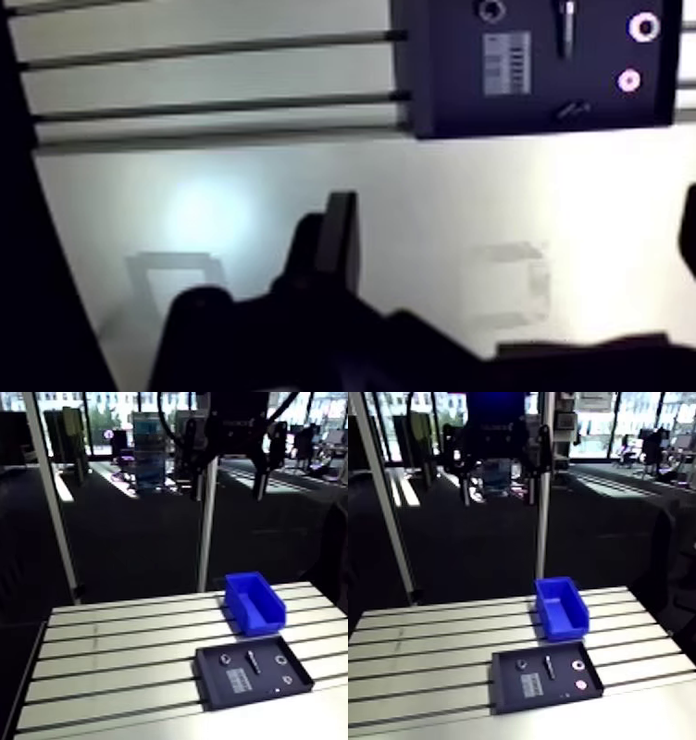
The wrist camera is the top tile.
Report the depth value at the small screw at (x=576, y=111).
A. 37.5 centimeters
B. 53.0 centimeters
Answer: B.
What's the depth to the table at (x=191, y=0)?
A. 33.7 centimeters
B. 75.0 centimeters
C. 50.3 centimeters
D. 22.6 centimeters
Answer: C.
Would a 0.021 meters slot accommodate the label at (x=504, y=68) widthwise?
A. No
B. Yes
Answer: A.
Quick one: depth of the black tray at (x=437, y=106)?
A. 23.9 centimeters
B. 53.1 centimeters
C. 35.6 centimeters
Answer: B.
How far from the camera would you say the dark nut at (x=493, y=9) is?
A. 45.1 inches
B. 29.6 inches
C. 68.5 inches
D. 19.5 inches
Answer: D.
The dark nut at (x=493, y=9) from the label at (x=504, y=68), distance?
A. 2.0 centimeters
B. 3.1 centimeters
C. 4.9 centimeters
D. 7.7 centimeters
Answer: C.
